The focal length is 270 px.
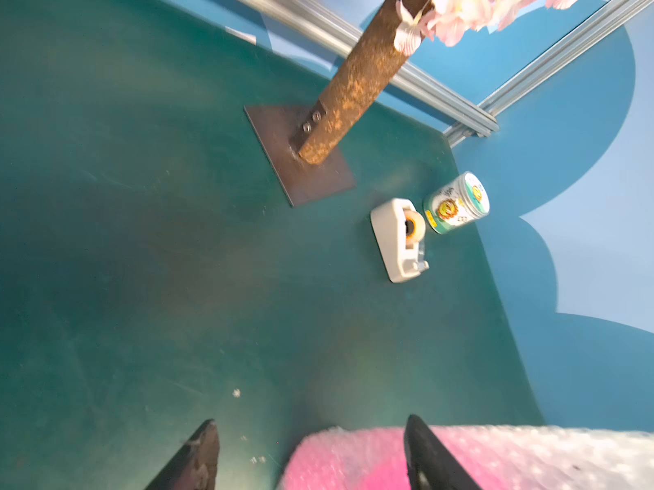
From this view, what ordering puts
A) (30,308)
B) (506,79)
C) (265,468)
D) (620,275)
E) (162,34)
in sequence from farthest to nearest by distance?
(506,79) > (620,275) > (162,34) > (265,468) > (30,308)

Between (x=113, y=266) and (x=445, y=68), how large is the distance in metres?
0.66

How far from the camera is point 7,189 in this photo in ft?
0.66

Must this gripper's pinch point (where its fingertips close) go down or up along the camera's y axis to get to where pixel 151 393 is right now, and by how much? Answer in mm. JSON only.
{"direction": "down", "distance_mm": 59}

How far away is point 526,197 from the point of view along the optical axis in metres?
0.61

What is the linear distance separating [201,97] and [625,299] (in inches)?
28.61

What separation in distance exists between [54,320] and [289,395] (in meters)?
0.20

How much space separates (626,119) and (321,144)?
0.57 metres

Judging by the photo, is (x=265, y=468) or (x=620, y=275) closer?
(x=265, y=468)

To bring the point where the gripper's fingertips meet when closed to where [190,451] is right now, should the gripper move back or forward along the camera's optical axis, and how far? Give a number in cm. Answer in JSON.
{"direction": "back", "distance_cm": 2.3}

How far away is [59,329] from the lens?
0.631ft

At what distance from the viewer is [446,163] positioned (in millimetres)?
654

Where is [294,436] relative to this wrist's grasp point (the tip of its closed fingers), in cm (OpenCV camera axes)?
(-2.8, 12.5, 17.3)

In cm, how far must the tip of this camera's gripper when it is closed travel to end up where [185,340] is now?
19.0

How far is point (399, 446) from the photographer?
0.19 metres

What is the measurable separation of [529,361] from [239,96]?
2.297ft

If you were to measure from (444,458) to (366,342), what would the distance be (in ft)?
0.95

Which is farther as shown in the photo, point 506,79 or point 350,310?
point 506,79

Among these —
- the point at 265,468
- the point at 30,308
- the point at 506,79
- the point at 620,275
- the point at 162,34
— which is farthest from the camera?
the point at 506,79

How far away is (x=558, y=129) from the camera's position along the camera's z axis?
0.59m

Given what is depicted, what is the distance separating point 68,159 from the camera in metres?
0.23

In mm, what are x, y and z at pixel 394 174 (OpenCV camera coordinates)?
(122, -119, 508)

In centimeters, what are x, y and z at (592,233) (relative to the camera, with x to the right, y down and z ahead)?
(49.2, -2.0, 53.1)

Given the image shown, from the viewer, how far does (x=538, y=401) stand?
0.56 m

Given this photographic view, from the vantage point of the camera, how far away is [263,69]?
39.8cm

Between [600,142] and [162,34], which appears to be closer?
[162,34]

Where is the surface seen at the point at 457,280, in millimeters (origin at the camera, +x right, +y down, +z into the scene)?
(243, 63, 524)
